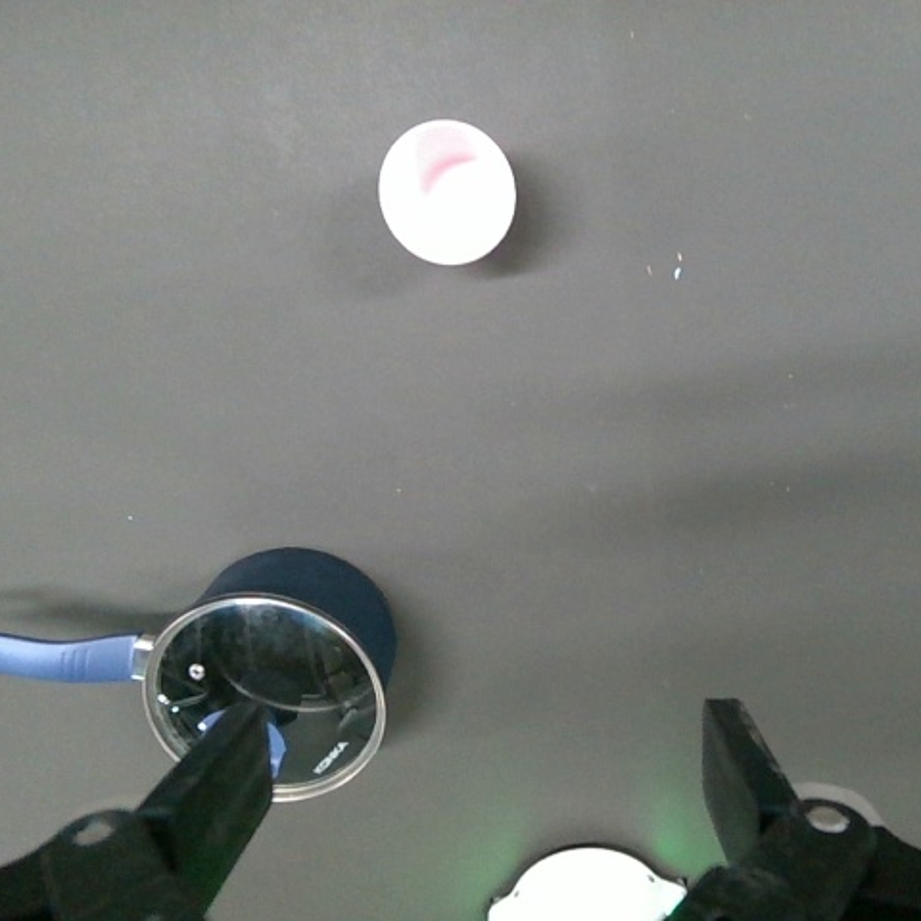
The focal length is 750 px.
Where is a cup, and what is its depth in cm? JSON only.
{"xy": [449, 194], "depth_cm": 45.9}
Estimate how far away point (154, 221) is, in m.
0.49
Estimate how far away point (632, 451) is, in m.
0.55
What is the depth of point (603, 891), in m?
0.65
